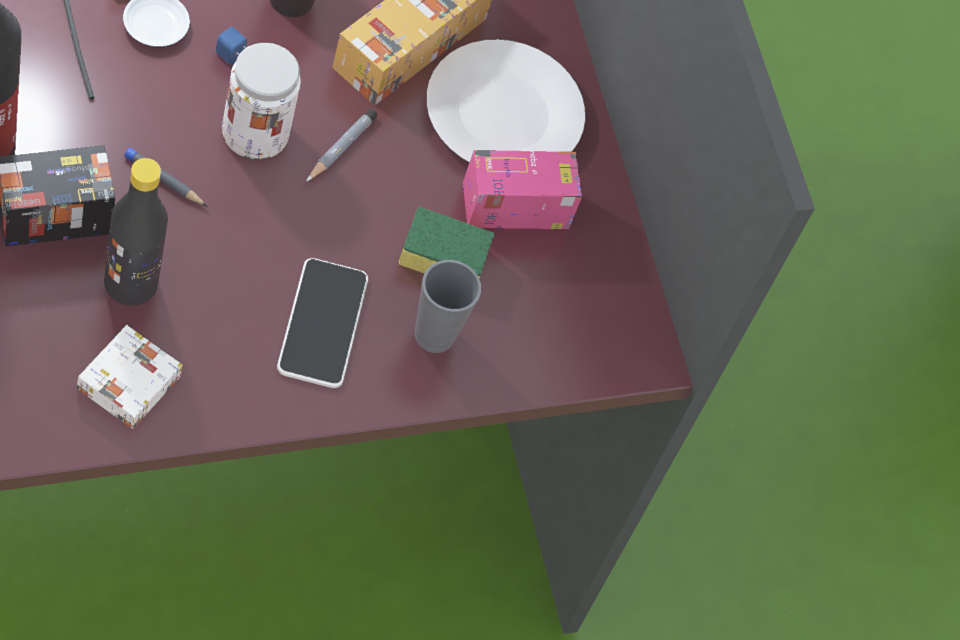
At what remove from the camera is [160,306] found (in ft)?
9.311

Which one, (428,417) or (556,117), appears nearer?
(428,417)

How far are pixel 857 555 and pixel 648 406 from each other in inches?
28.43

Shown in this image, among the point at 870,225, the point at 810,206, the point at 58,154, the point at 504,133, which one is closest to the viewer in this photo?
the point at 810,206

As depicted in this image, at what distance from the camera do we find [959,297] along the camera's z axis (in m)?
3.918

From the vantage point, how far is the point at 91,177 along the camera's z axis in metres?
2.812

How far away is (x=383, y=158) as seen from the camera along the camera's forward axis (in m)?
2.990

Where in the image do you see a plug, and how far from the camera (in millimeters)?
(230, 45), 2986 millimeters

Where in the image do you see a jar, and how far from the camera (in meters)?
[261,101], 2.856 meters

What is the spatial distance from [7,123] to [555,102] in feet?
2.189

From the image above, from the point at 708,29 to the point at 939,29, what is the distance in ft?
5.012

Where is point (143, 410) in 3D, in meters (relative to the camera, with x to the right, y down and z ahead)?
(-0.362, 0.097, 2.749)

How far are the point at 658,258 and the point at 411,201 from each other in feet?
0.967

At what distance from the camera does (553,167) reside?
294.0cm

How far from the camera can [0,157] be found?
9.198 ft

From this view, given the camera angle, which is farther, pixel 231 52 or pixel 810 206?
pixel 231 52

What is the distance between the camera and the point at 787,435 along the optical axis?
12.268 feet

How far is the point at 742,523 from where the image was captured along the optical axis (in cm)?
365.3

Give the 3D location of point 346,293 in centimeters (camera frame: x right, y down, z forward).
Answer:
(-15.0, -3.0, 288.1)
